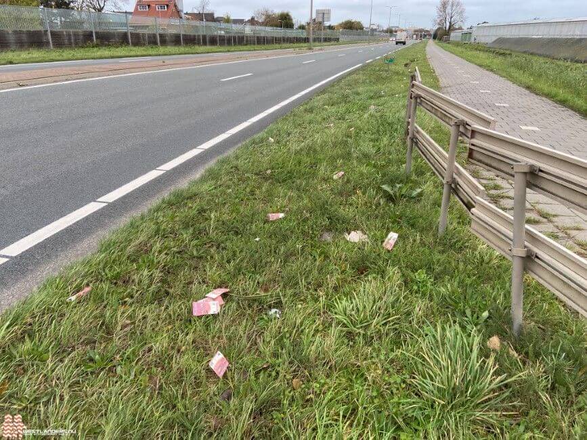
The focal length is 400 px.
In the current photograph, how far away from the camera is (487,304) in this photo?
7.65 feet

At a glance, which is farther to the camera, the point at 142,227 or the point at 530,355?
the point at 142,227

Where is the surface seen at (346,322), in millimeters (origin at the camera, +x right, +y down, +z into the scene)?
(300, 575, 2232)

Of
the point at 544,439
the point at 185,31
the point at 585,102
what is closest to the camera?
the point at 544,439

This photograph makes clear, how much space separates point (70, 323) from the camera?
82.8 inches

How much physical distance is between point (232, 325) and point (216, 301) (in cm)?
22

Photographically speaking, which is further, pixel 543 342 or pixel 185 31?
pixel 185 31

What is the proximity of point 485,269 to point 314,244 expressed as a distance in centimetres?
122

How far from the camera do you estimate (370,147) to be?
211 inches

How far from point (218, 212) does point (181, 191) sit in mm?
652

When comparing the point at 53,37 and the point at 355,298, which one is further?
the point at 53,37

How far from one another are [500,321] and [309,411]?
121 cm

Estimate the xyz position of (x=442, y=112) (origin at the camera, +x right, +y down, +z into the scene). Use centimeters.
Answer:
(124, -90, 332)

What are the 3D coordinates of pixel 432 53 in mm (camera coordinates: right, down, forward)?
(12373, -14878, 35500)

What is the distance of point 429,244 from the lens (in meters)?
3.06

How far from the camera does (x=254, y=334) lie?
7.13ft

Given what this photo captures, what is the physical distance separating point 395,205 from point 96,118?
18.9 feet

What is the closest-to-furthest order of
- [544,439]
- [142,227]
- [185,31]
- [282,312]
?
[544,439], [282,312], [142,227], [185,31]

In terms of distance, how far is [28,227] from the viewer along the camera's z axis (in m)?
3.19

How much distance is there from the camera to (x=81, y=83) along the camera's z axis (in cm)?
1097

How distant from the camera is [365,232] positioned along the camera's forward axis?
326cm

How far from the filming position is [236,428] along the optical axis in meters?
1.63

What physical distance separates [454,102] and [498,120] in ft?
20.0
